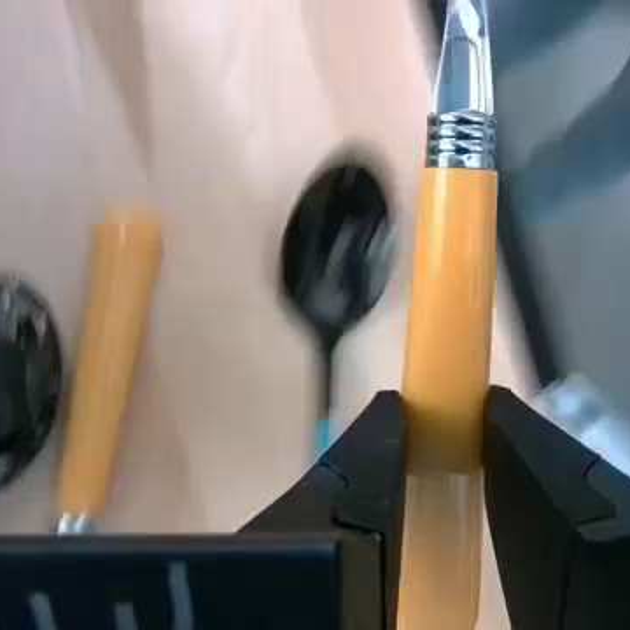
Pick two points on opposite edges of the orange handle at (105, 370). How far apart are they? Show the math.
True size ≈ 1.7 cm
Endpoints: (76, 365), (133, 375)
Apparent size = sqrt((133 - 76)^2 + (375 - 365)^2) = 58 px
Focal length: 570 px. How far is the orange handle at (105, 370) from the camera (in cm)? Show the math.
Depth = focal length * true size / apparent size = 570 * 1.7 / 58 = 16.7 cm
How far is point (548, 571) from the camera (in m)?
0.065
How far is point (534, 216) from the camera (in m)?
0.254
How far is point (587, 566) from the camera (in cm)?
5.6
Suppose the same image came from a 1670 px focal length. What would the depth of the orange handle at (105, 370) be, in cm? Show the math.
Depth = focal length * true size / apparent size = 1670 * 1.7 / 58 = 48.9 cm
